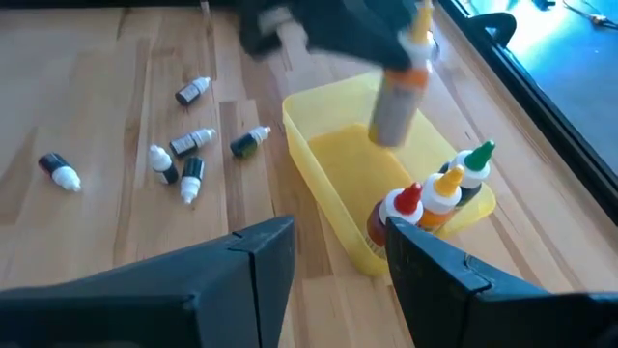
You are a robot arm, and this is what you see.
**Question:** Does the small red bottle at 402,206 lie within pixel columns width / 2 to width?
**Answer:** yes

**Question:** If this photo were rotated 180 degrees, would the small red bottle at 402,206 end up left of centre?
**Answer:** yes

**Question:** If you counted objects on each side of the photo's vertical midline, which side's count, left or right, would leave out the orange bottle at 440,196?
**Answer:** left

